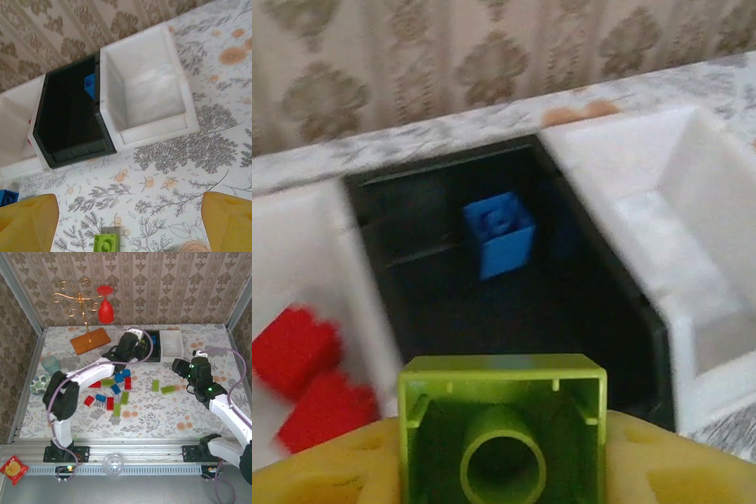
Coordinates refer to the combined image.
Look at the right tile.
Query: how far away is point 708,137 from the camera in this shot
Use cm.
Result: 33.6
Query: Is point 695,65 less than 86 centimetres out from the lens?
Result: Yes
Query: What depth would a depth sensor at the camera report for point 531,91 in cm?
Result: 47.2
Query: Along the viewing direction, how far away is point 593,304 in cm?
Result: 28.1
